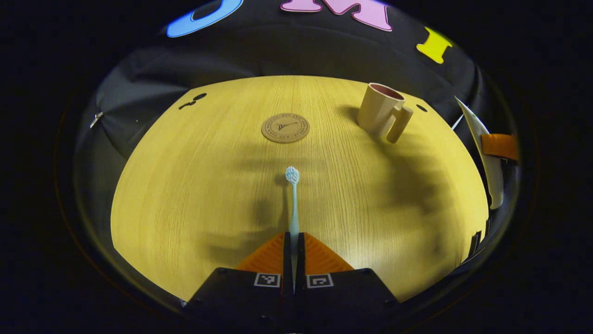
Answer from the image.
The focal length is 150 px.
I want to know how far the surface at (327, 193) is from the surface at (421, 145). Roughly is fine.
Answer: About 29 centimetres
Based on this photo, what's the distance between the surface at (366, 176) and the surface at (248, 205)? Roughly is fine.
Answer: About 18 centimetres
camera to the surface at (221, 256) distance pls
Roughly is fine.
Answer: About 14 centimetres
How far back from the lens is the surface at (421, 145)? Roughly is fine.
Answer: About 26 centimetres
